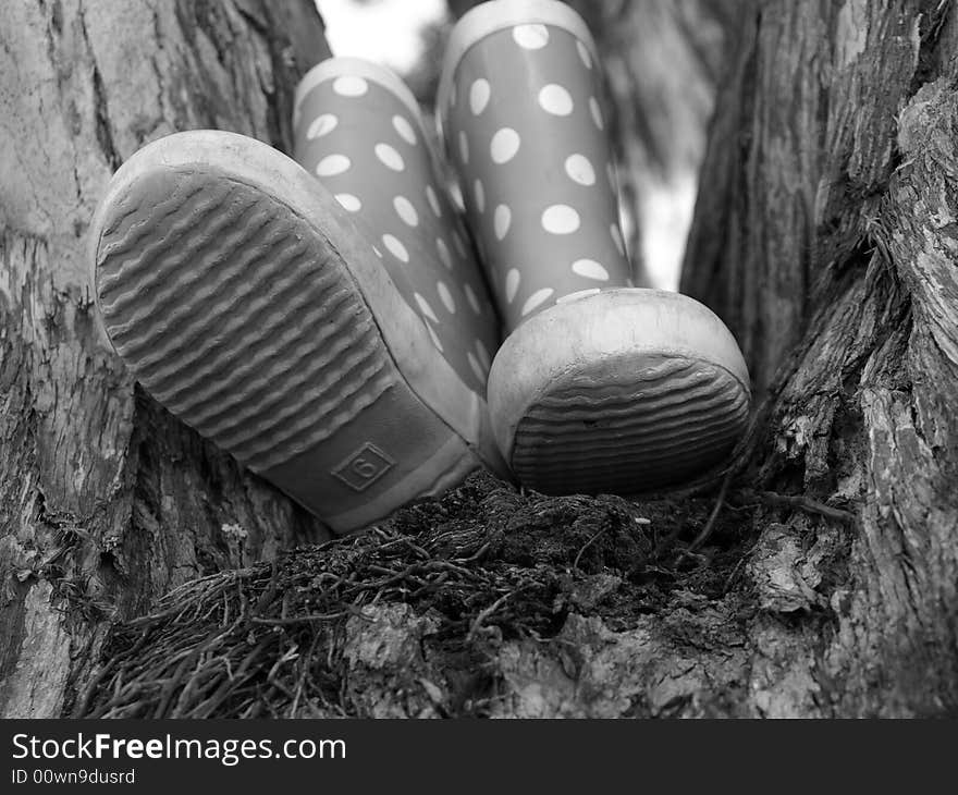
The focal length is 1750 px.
From the lens, the polka dot rubber boot seen at (279, 330) is about 22 inches away.
The boot toe seen at (619, 393) lies at roughly 22 inches from the camera.
From the camera's viewpoint, the closer of point (410, 635) and point (862, 117) is point (410, 635).
Measured point to point, the polka dot rubber boot seen at (279, 330) and the boot toe seen at (619, 393) are 4 inches apart.
Of the two, point (877, 50) and point (340, 647), the farther is point (877, 50).
Point (877, 50) and point (410, 635) are 11 inches apart.
